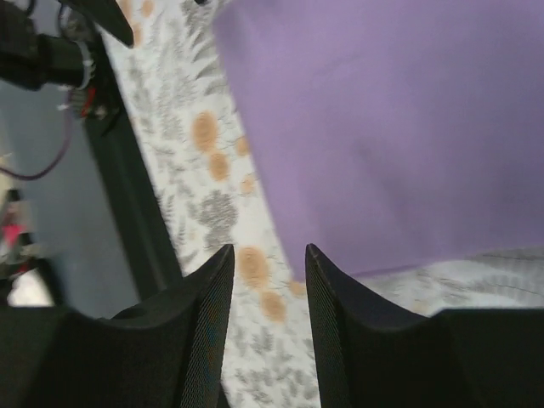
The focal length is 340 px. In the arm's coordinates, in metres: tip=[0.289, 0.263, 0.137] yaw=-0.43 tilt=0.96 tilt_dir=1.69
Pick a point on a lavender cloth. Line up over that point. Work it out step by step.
Lavender cloth: pixel (392, 114)
Spot straight below the gripper: (362, 223)
Error right in the image ≈ 0.021 m
Error up in the image ≈ 0.072 m
Image right, in the arm's axes = (cos(yaw), sin(yaw)) = (cos(-0.43), sin(-0.43)) = (0.909, -0.417)
Image up, in the arm's axes = (-sin(yaw), cos(yaw)) = (0.417, 0.909)
Move = error right · image right + error up · image up = 0.021 · (0.909, -0.417) + 0.072 · (0.417, 0.909) = (0.049, 0.057) m
Target = tip + move = (0.289, 0.263) + (0.049, 0.057) = (0.338, 0.320) m
Length of the move = √(0.049² + 0.057²) = 0.075 m
Lined up to begin with (within 0.02 m)? 0.075 ≥ 0.02, so no
